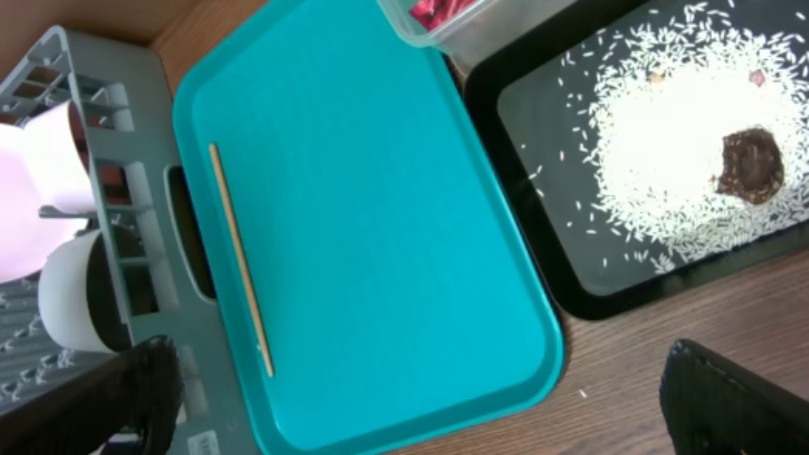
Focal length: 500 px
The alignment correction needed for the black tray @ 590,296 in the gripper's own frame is 11.4 centimeters right and 14.1 centimeters down.
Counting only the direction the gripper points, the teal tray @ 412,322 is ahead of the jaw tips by 24.6 centimeters.
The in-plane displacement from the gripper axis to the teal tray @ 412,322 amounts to 0.8 centimeters left and 19.9 centimeters down.
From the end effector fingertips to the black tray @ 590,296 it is 27.3 centimeters.
